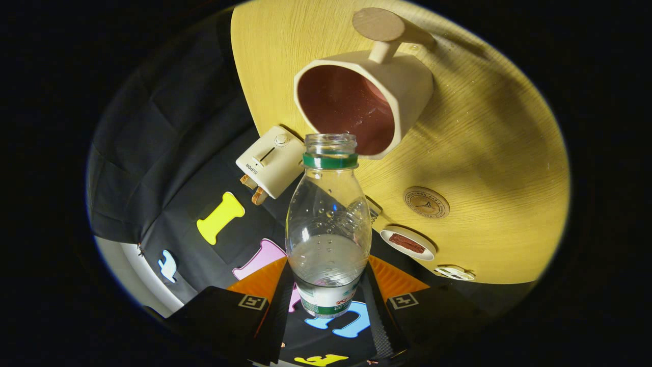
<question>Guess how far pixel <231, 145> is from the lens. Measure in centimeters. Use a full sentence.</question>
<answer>Looking through the camera, pixel <231, 145> is about 80.2 cm away.</answer>
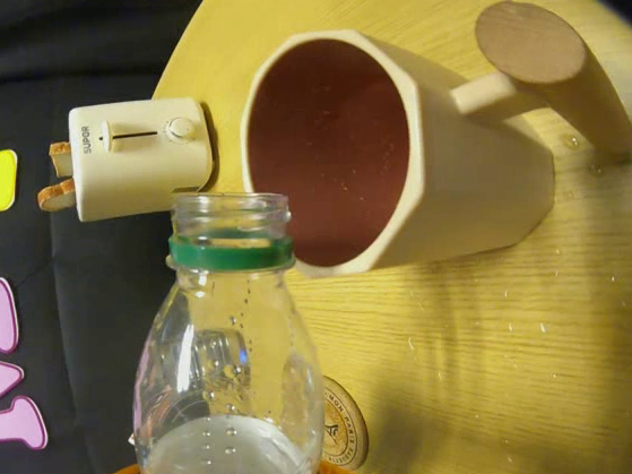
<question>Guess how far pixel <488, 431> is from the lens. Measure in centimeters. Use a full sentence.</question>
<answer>Looking through the camera, pixel <488, 431> is about 18.0 cm away.</answer>
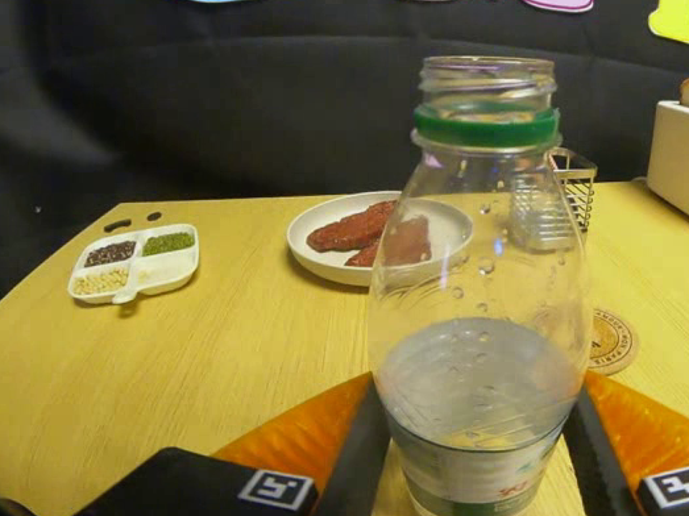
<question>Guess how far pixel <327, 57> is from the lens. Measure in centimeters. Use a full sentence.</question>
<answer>Looking through the camera, pixel <327, 57> is about 57.8 cm away.</answer>
